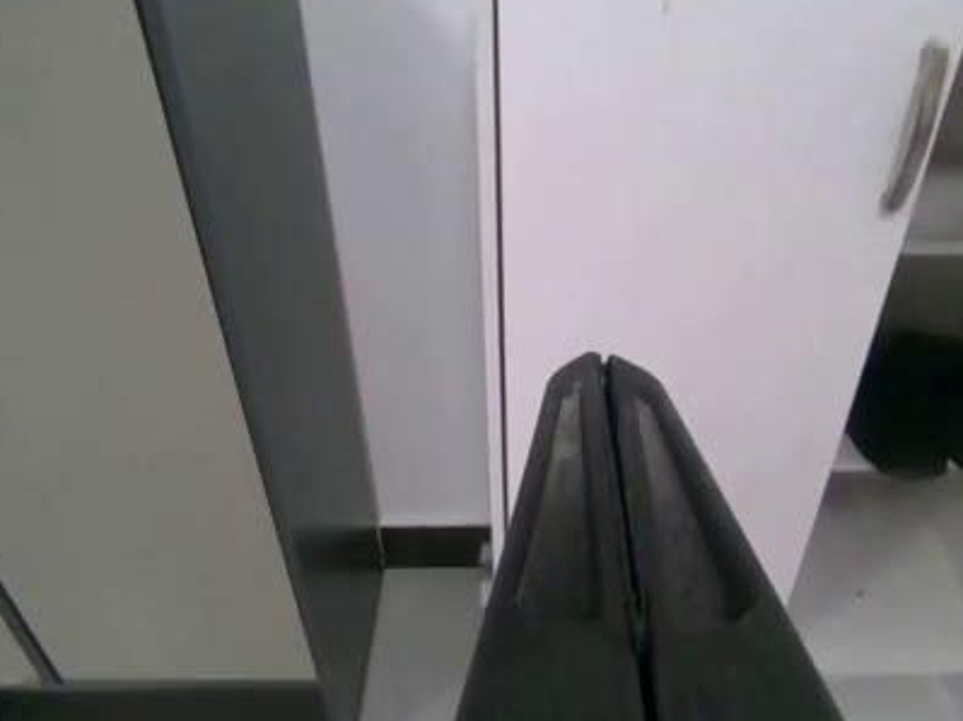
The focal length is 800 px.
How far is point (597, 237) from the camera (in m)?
0.436
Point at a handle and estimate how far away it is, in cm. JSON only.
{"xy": [932, 56], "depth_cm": 37.7}
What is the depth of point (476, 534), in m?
0.948
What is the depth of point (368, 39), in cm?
61.6
